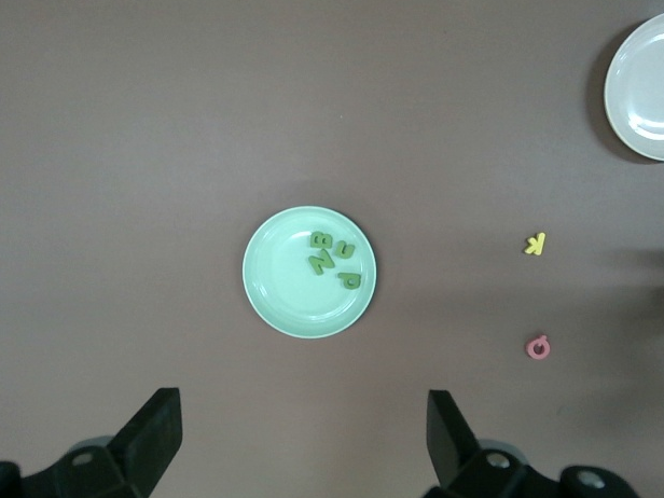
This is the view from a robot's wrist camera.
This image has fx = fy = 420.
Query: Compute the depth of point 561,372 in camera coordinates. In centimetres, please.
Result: approximately 64.7 centimetres
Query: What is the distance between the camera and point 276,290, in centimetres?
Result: approximately 64.8 centimetres
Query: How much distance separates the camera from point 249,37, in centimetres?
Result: approximately 60.8 centimetres
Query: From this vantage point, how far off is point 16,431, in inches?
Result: approximately 27.5 inches
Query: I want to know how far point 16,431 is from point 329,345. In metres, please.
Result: approximately 0.558 metres
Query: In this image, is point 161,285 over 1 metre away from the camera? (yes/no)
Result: no
